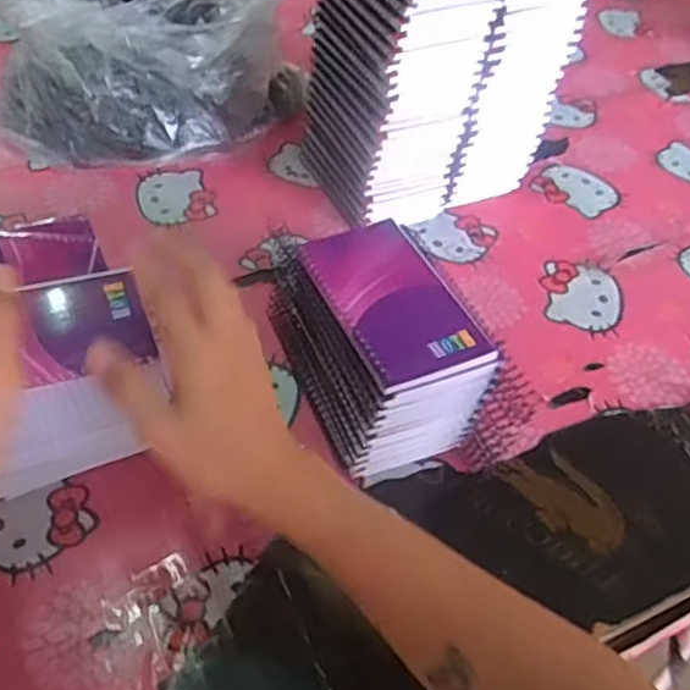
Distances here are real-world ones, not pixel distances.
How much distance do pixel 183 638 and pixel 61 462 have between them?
5.81 inches

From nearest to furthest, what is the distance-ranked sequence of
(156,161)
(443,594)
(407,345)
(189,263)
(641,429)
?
1. (443,594)
2. (189,263)
3. (407,345)
4. (641,429)
5. (156,161)

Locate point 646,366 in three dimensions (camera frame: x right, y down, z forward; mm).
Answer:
(247, 17, 637)

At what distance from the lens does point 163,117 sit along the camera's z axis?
27.12 inches

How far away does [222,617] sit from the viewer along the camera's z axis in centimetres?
45.7

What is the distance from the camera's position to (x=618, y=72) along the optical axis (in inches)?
37.35

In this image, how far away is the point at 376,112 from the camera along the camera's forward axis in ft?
1.999

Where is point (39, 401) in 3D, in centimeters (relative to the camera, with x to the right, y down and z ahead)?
(-21.2, 3.9, 49.6)

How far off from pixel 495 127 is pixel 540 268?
0.135 m

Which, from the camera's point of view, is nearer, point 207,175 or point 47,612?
point 47,612

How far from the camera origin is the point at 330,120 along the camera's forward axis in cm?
67.6

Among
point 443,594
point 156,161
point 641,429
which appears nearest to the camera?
point 443,594

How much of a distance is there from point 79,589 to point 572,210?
0.575 m

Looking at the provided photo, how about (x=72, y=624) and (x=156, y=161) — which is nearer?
(x=72, y=624)

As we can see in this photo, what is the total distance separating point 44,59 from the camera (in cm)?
68.6

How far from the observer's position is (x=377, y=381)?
44.7 cm

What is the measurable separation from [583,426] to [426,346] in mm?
189

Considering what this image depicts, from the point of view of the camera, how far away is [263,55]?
701 mm

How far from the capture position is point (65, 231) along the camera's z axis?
57.2cm

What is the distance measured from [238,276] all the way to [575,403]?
29.7 centimetres

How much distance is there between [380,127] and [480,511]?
1.031 feet

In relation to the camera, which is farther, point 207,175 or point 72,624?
point 207,175

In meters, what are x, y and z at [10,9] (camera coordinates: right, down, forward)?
(-0.301, -0.303, 0.626)
